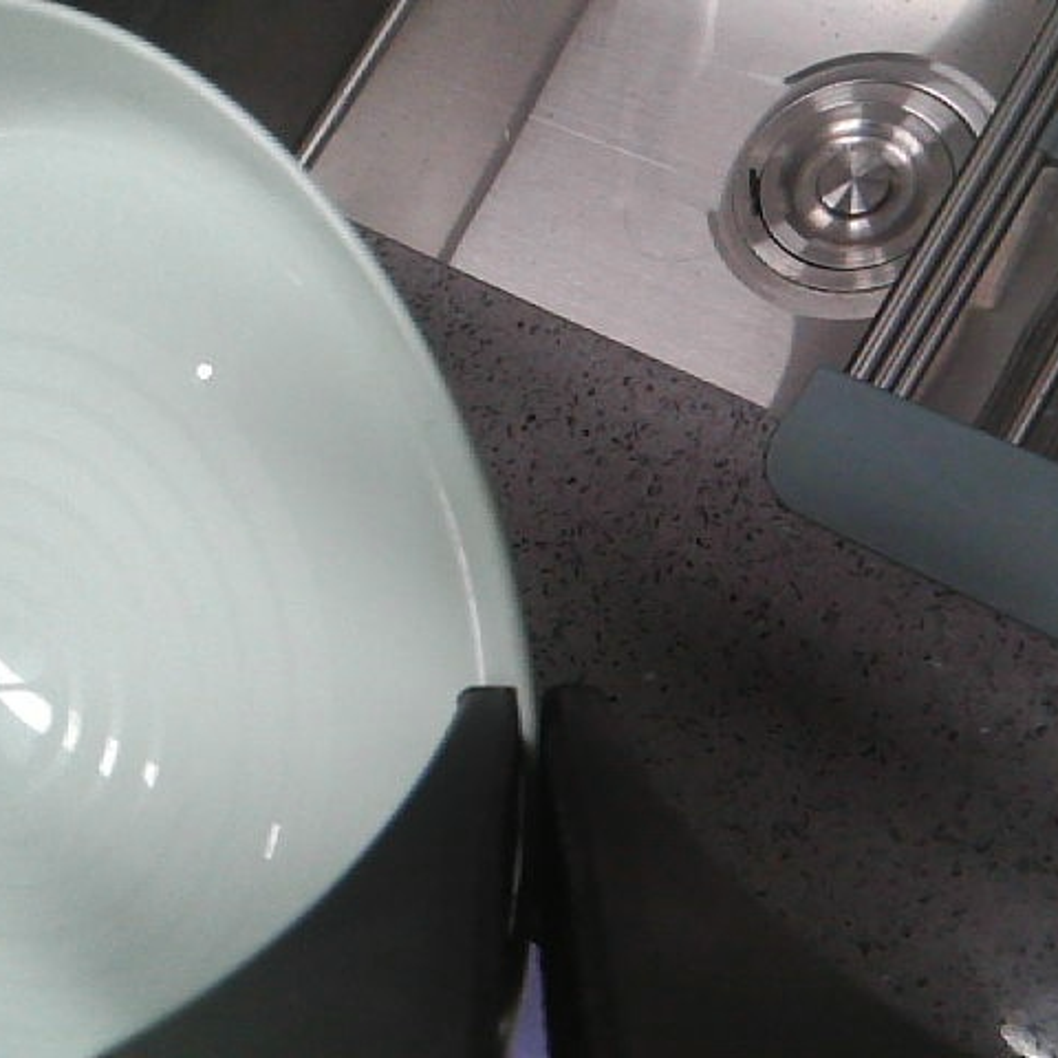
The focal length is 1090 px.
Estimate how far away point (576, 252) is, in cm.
51.6
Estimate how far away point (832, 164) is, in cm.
48.9
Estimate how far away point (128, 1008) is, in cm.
13.9
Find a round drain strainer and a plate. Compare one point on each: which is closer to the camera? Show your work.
Round drain strainer: pixel (847, 170), depth ~ 48.6 cm
Plate: pixel (170, 578), depth ~ 14.4 cm
Comparison: 14.4 < 48.6
Answer: plate
